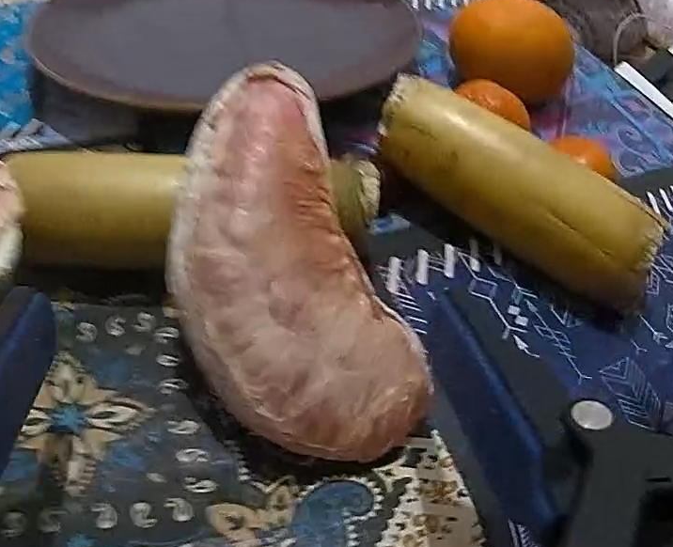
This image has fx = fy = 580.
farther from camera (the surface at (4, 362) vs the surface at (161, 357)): The surface at (161, 357)
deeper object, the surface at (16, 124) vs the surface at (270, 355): The surface at (16, 124)
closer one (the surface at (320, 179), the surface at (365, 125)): The surface at (320, 179)
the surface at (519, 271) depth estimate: 185 mm
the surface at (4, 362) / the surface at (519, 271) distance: 153 mm
